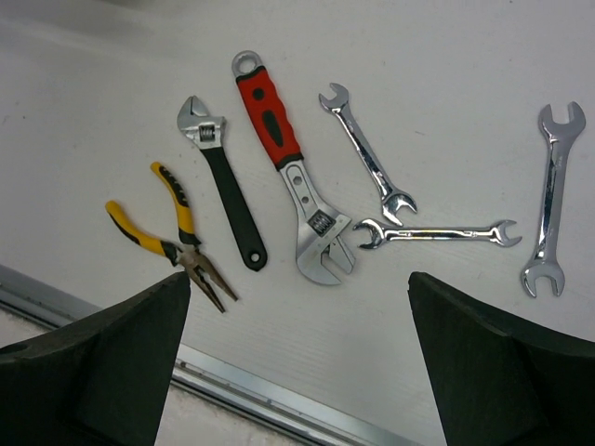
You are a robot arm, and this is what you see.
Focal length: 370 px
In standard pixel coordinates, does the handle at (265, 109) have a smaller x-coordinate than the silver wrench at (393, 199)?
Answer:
Yes.
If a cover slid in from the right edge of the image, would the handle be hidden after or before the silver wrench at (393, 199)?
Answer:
After.
